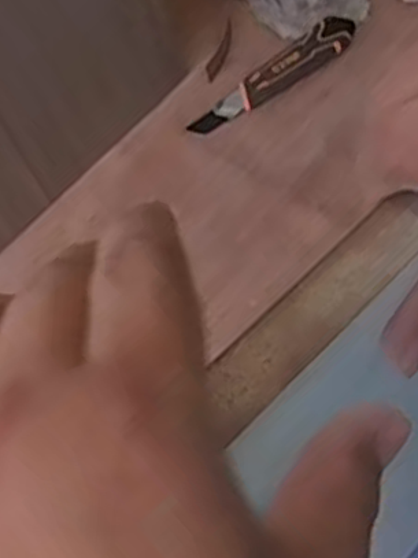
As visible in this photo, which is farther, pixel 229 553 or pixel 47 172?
pixel 47 172

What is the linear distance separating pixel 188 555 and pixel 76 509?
0.020 m

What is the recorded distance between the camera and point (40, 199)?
0.947 m

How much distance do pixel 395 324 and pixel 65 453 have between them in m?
0.152

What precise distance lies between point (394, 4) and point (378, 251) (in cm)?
90.5

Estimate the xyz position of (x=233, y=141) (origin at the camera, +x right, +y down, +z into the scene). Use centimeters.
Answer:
(2.8, -15.5, 99.4)

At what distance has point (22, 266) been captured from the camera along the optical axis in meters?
0.933

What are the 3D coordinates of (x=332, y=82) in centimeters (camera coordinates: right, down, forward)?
(14.6, -23.0, 103.2)

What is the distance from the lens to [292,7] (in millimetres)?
1079

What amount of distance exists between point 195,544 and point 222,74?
0.952 meters

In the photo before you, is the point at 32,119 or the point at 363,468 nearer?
the point at 363,468

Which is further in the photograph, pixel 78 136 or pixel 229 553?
pixel 78 136

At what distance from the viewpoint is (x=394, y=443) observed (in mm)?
202

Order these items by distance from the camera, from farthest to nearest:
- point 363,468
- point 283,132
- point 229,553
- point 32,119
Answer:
point 283,132, point 32,119, point 363,468, point 229,553

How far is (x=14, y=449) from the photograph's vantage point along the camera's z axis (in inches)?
5.66

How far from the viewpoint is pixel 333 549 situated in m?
0.173

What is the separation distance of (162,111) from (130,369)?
89.6 centimetres

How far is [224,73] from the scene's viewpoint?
3.438 ft

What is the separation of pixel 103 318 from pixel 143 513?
0.041m

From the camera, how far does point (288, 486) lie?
18.3cm

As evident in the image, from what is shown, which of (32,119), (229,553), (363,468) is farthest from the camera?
(32,119)

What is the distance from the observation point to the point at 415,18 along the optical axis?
106.3cm

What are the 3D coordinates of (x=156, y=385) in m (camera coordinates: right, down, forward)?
(-0.009, 0.019, 0.152)
